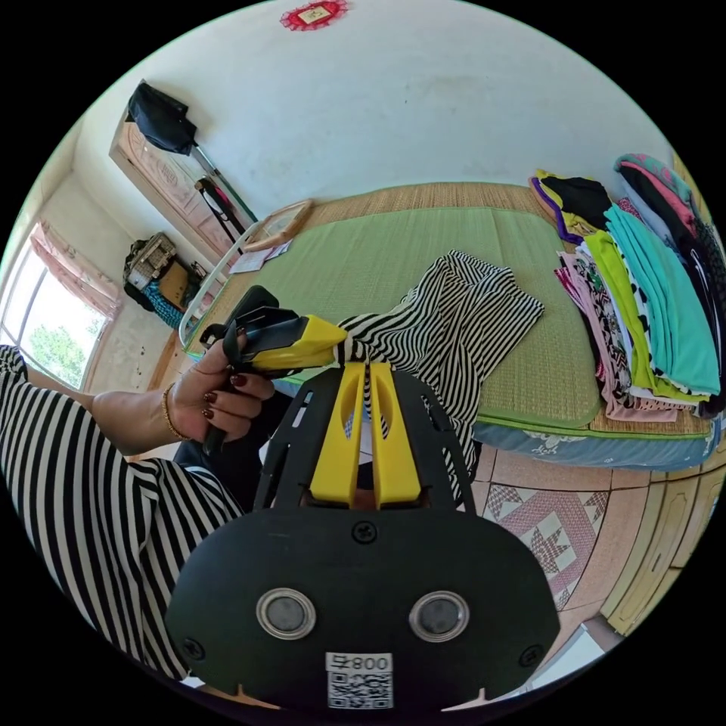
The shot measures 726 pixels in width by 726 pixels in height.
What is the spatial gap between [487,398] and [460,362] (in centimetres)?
7.8

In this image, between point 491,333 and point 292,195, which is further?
point 292,195

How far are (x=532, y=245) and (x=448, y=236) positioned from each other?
251 millimetres

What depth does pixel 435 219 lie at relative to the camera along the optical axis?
1.917 feet

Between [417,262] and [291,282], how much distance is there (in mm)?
437

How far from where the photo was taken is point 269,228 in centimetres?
94.8

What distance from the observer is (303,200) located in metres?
0.94

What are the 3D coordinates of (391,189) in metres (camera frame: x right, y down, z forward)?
(0.132, -0.833, 0.776)

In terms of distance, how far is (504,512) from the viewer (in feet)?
1.96

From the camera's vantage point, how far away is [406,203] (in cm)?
68.6

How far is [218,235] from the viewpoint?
1.37 metres

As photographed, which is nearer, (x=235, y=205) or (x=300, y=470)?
(x=300, y=470)

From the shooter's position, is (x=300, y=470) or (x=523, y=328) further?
(x=523, y=328)

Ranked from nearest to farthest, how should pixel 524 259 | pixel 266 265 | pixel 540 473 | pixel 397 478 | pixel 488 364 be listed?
pixel 397 478 < pixel 488 364 < pixel 524 259 < pixel 540 473 < pixel 266 265

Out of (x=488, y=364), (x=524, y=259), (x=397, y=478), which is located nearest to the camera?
(x=397, y=478)

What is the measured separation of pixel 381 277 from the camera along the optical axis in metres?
0.55

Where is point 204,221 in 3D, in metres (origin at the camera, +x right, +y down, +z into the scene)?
(-1.332, -1.239, 1.221)

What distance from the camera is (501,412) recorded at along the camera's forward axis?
30.6 cm

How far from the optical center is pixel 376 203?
0.76 meters

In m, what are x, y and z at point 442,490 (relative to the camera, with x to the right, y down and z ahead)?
(0.025, 0.039, 0.059)

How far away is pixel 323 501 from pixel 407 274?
556 millimetres

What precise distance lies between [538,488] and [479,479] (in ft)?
0.85

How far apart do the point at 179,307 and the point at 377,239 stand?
2.36 meters
